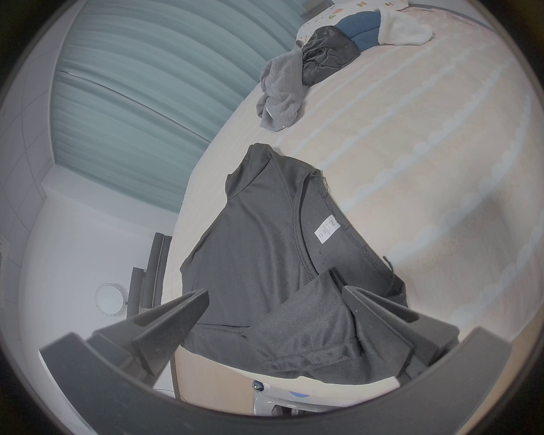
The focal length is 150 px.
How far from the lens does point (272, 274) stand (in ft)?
0.676

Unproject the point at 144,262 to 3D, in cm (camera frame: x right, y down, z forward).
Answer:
(-198.7, 70.4, 179.3)

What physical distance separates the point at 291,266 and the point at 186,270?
0.484 meters

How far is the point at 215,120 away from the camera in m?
1.300

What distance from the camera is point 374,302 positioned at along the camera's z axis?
0.064m

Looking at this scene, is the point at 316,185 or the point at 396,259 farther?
the point at 316,185

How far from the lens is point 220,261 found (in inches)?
12.95

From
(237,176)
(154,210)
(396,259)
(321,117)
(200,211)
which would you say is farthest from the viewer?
(154,210)

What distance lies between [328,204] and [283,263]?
3.92 inches

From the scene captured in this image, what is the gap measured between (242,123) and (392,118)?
685 millimetres

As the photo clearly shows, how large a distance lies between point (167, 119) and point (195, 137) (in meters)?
0.376

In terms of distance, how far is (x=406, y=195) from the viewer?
0.115 metres

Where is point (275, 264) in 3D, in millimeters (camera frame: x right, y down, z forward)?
(6, 68, 207)

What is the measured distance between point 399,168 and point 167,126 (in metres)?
1.953

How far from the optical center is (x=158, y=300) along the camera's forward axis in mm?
1609

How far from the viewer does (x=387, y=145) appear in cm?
14.1

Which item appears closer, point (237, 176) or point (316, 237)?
point (316, 237)

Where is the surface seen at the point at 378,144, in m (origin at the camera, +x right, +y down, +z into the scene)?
(0.135, -0.093, 0.150)

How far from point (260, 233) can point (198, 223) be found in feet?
1.405

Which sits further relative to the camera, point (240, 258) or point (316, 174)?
point (240, 258)

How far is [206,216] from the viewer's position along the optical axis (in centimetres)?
52.8

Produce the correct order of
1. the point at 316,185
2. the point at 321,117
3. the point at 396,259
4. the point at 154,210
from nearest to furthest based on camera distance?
the point at 396,259 → the point at 316,185 → the point at 321,117 → the point at 154,210

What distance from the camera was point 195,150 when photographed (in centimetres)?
155.1
